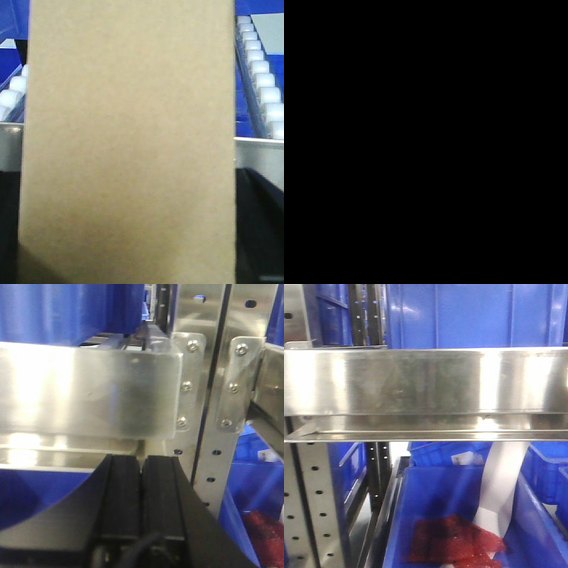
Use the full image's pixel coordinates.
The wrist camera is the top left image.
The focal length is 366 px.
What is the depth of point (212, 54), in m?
0.09
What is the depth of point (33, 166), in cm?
8.7
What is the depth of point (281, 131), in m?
0.36
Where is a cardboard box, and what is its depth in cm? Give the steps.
Position in the image: (130, 98)
Opposite edges: (26, 105), (234, 105)
Size in the image = 234 - 26 = 208 px
Real size ≈ 4.8 cm
Depth = focal length · real size / size in the image = 366 · 4.8 / 208 = 8.4 cm
